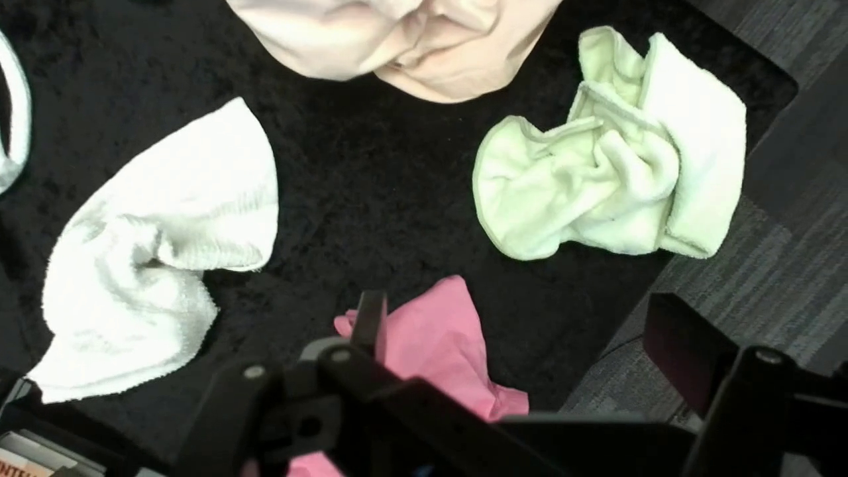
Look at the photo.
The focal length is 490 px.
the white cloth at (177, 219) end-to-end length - 30.1 cm
